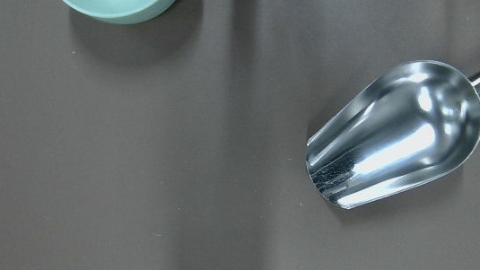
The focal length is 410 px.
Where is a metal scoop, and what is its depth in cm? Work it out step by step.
Pixel: (412, 126)
Edge pixels: (413, 62), (456, 167)
Size in pixels = √((456 − 413)² + (167 − 62)²) = 113 px
Actual size ≈ 9.3 cm
Depth = focal length × actual size ÷ size in pixels = 410 × 9.3 ÷ 113 = 33.7 cm
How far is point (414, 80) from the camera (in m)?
0.34
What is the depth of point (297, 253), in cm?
38.2
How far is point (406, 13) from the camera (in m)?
0.38
